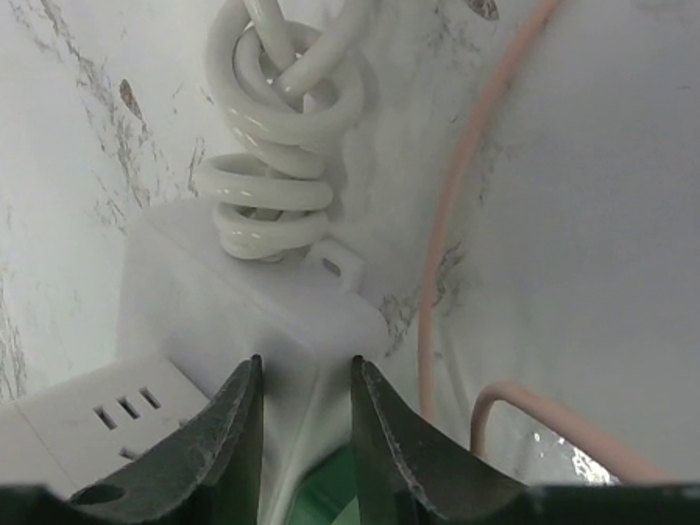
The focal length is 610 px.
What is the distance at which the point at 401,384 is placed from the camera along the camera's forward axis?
16.3cm

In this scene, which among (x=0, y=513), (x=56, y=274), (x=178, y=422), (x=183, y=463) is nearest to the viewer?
(x=0, y=513)

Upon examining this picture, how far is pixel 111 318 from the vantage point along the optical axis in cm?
24.8

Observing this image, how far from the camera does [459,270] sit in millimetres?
145

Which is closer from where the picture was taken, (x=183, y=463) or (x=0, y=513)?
(x=0, y=513)

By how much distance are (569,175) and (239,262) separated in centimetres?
8.0

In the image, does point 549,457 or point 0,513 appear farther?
point 549,457

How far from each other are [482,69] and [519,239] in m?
0.037

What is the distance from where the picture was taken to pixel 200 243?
0.160 m

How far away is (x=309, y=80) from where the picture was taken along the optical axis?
0.132 m

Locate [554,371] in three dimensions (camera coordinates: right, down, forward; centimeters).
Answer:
(4.5, 2.4, 13.6)

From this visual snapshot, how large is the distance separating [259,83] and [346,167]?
35 millimetres

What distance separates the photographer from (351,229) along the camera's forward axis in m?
0.161

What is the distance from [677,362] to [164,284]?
0.125 metres

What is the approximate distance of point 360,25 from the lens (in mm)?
136

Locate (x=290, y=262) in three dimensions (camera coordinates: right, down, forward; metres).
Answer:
(-0.015, 0.000, 0.158)

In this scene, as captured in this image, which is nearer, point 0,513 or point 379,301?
point 0,513

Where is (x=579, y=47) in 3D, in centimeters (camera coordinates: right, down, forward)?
(4.3, -4.1, 11.9)

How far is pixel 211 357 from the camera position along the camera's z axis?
0.160 meters

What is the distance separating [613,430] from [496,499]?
7.3 centimetres

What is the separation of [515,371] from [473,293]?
0.067 ft

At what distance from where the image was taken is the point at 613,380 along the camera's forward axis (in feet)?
0.420

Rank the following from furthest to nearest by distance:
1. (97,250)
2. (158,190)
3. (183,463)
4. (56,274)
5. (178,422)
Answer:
(56,274), (97,250), (158,190), (178,422), (183,463)
